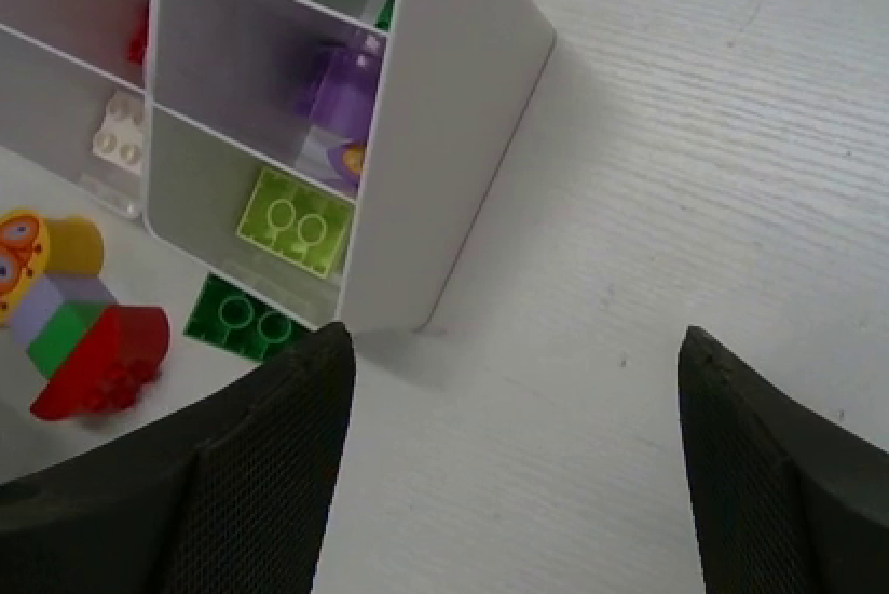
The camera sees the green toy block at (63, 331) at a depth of 375 millimeters.
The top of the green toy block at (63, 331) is 32 millimeters above the table.
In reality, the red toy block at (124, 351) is 34 millimeters wide.
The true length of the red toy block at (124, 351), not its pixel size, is 58 millimeters.
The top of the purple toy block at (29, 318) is 33 millimeters above the table.
